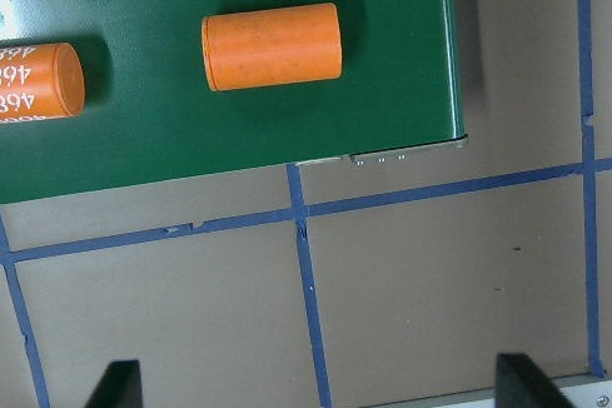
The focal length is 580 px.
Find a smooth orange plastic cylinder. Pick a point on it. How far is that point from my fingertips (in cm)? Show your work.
Where the fingertips would meet: pixel (314, 369), depth: about 16.0 cm
Smooth orange plastic cylinder: pixel (282, 46), depth: about 34.6 cm
Ahead = object depth - fingertip depth = 34.6 - 16.0 = 18.6 cm
Right of the fingertips: about -0.6 cm
Down from the fingertips: about -12.5 cm
Straight-line distance = sqrt(ahead^2 + right^2 + down^2) = sqrt(18.6^2 + (-0.6)^2 + (-12.5)^2) = 22.4 cm
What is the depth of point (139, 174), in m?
0.391
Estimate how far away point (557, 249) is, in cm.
48.5
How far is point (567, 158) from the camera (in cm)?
46.7
